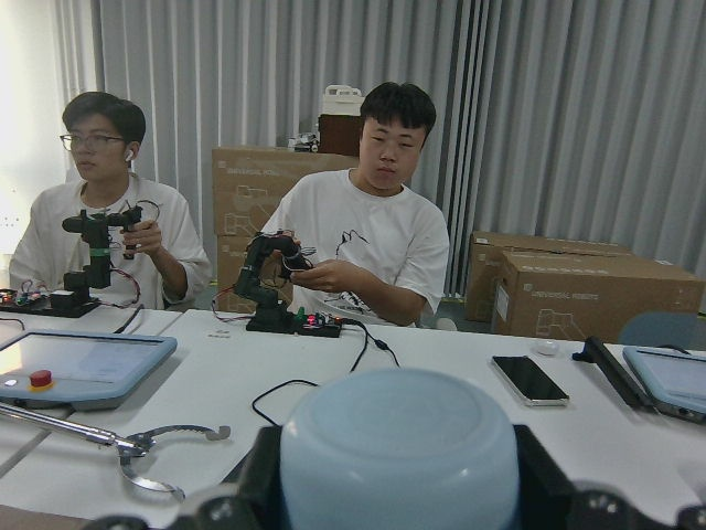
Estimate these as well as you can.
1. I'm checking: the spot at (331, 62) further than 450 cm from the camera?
No
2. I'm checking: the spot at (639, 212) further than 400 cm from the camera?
No
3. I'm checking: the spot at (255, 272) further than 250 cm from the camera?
No
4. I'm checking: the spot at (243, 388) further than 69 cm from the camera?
Yes
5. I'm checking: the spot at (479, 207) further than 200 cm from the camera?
Yes
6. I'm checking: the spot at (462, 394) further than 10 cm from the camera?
Yes
